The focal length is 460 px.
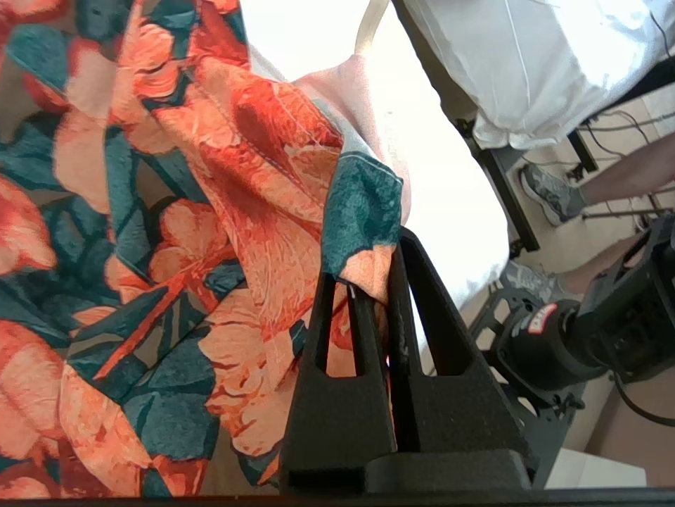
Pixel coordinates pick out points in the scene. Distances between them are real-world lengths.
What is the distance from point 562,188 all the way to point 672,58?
0.551m

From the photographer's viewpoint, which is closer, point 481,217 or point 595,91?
point 481,217

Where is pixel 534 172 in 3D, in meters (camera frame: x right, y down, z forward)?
(0.677, -0.282, 1.589)

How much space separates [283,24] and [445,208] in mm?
263

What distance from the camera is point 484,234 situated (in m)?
0.561

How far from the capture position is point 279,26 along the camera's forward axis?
1.509 ft

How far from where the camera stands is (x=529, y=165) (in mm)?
1597

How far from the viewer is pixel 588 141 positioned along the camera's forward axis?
169.2 cm

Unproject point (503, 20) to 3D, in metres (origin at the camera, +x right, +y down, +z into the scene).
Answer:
(0.333, -0.469, 0.921)

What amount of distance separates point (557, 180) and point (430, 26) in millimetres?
875

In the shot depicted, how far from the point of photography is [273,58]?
0.443 metres

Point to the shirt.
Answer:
(161, 212)

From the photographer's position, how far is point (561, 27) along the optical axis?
0.871 metres

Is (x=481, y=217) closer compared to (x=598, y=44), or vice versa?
(x=481, y=217)

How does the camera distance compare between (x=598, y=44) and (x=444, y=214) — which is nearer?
(x=444, y=214)

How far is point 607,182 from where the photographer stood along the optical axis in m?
1.424

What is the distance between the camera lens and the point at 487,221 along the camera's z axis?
570 mm

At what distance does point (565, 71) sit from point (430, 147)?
1.845 ft
